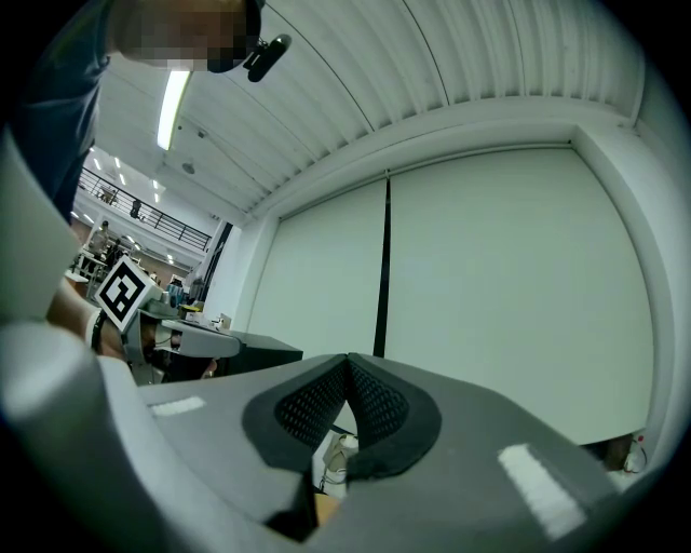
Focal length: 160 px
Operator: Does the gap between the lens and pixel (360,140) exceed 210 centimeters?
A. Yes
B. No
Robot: B. No
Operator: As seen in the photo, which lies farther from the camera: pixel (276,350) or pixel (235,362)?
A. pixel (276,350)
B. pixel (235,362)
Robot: A. pixel (276,350)
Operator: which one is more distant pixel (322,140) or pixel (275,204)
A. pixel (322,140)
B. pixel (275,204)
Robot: B. pixel (275,204)
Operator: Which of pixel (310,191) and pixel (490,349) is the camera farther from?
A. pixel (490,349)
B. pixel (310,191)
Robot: B. pixel (310,191)
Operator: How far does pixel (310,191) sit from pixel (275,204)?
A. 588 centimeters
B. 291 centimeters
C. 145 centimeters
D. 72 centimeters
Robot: D. 72 centimeters
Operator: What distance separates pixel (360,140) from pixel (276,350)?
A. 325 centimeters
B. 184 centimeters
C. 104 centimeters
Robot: B. 184 centimeters
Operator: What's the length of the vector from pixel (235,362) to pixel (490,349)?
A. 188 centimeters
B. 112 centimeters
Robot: B. 112 centimeters
